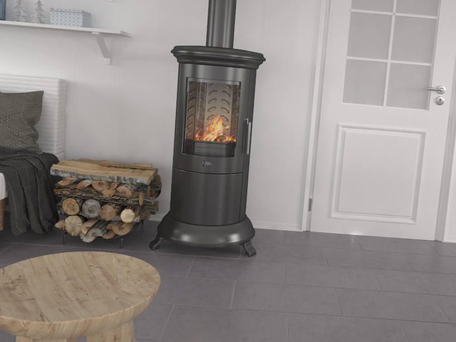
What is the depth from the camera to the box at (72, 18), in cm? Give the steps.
Edges: (50, 16), (90, 19)
Actual size across the view ≈ 25.8 cm
Size in the image = √((90 - 50)² + (19 - 16)²) = 40 px
Focal length ≈ 490 px
Depth = focal length × actual size / size in the image = 490 × 25.8 / 40 = 316.1 cm
